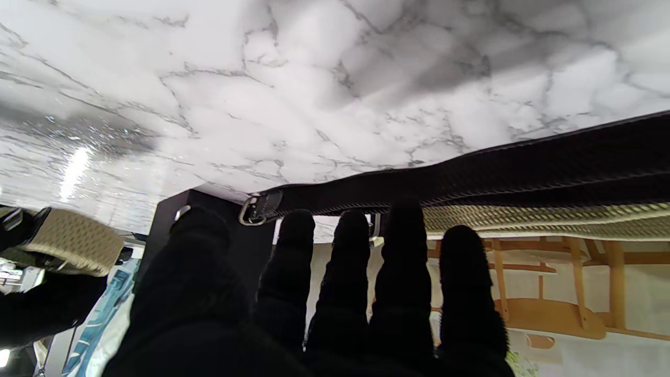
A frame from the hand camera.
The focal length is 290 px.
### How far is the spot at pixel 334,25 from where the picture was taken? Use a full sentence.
The spot at pixel 334,25 is at a depth of 12.3 cm.

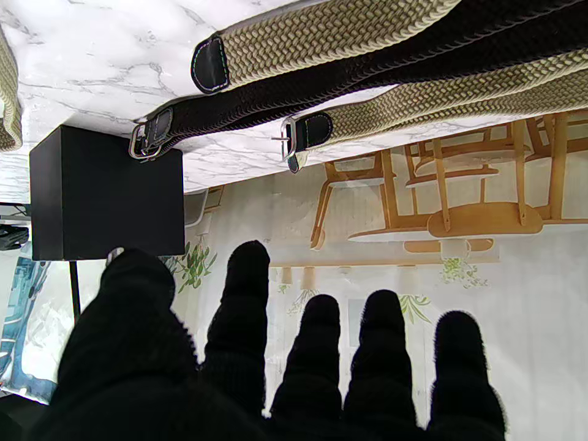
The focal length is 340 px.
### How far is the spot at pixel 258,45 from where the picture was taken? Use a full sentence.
The spot at pixel 258,45 is at a depth of 20.5 cm.

